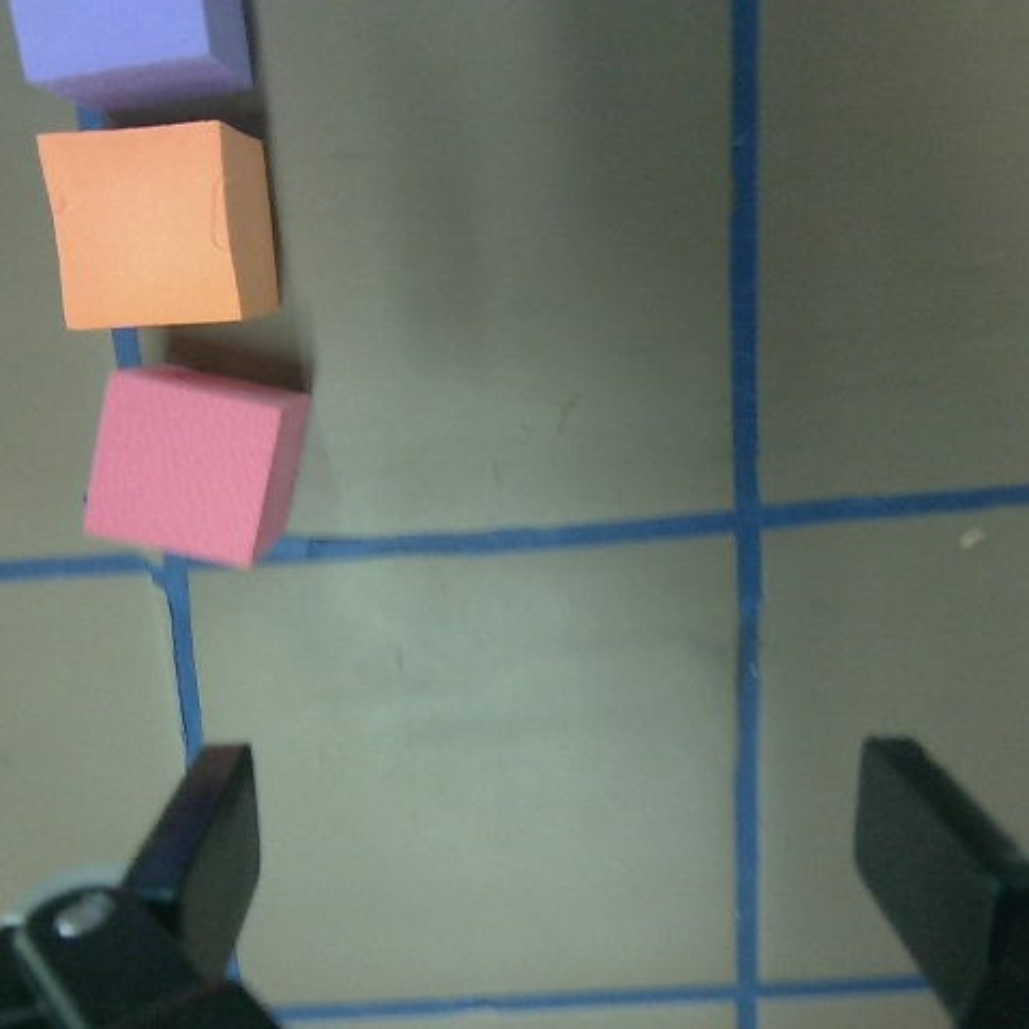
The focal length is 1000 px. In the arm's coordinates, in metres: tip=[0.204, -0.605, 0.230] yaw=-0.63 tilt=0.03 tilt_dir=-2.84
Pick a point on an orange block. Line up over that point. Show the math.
Orange block: pixel (159, 209)
Where the gripper would land: (538, 467)
Gap right in the picture ≈ -0.121 m
Gap up in the picture ≈ 0.098 m
Picture right, in the arm's axes = (cos(yaw), sin(yaw)) = (cos(-0.63), sin(-0.63)) = (0.808, -0.589)
Picture up, in the arm's axes = (-sin(yaw), cos(yaw)) = (0.589, 0.808)
Move = gap right × picture right + gap up × picture up = -0.121 × (0.808, -0.589) + 0.098 × (0.589, 0.808) = (-0.040, 0.150) m
New position = tip + move = (0.204, -0.605) + (-0.040, 0.150) = (0.164, -0.455) m
Length of the move = √((-0.040)² + 0.150²) = 0.155 m
Lined up to begin with (within 0.02 m)? 0.155 ≥ 0.02, so no
